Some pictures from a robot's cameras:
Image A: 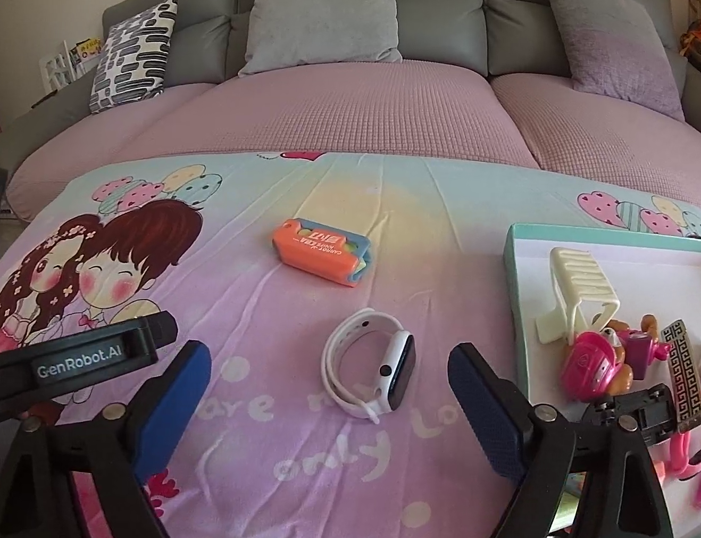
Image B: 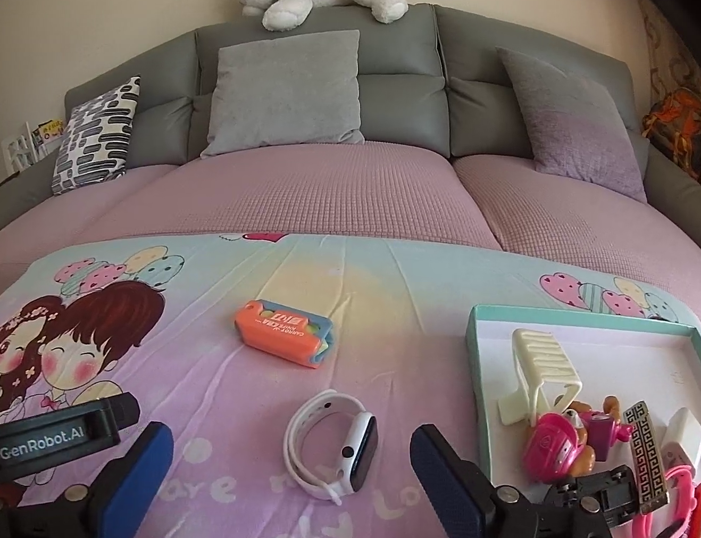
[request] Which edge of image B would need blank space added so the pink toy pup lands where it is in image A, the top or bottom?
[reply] bottom
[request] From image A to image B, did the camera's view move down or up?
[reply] up
